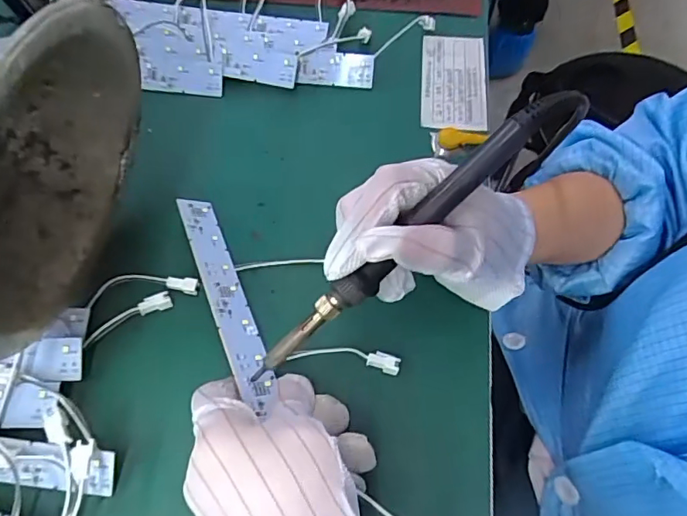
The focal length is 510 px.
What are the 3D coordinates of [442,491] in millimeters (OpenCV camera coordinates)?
(56, 131, 288)

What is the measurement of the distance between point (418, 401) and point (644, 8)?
1729 mm

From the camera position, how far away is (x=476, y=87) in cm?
40.8

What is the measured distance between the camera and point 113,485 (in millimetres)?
272

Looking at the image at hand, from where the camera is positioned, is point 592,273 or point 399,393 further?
point 592,273

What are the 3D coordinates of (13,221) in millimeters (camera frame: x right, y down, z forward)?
(-194, -22, 300)

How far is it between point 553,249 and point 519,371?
15.6 cm

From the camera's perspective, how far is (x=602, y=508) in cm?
30.3

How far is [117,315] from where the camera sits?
314mm

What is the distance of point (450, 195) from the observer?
0.24 meters

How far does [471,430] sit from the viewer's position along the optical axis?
305mm

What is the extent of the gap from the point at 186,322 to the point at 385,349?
0.12m

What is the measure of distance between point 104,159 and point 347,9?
0.23m

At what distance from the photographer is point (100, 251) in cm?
33.3

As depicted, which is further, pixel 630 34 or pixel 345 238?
pixel 630 34

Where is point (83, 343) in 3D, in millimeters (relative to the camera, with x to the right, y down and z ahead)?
(-153, 51, 302)

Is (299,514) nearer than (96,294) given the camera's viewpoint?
Yes

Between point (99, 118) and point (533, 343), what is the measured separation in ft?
1.22

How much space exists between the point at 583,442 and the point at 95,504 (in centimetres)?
29.8

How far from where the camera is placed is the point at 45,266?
0.993 ft

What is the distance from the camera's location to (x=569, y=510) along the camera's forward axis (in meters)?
0.36

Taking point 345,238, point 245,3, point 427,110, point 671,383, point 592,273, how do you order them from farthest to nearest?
point 245,3 > point 427,110 > point 592,273 > point 671,383 > point 345,238

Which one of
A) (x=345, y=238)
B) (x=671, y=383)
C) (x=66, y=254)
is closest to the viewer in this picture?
(x=345, y=238)
